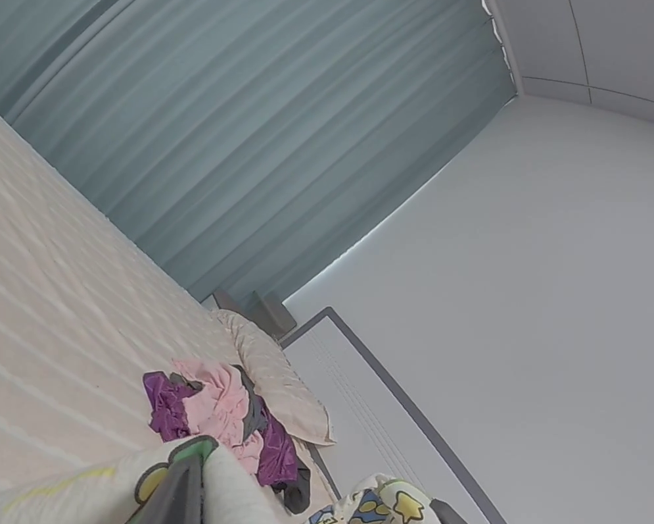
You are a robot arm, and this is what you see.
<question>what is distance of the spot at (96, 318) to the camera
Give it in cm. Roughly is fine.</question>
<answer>approximately 59 centimeters</answer>
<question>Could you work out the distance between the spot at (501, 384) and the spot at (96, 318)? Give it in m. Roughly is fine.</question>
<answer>approximately 1.37 meters</answer>
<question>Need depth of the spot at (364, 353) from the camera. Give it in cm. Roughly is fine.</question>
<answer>approximately 158 centimeters</answer>
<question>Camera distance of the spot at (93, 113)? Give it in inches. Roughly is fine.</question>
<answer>approximately 46 inches</answer>
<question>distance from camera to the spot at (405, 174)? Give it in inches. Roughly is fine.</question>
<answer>approximately 85 inches</answer>
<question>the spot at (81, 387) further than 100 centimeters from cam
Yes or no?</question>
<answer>no</answer>
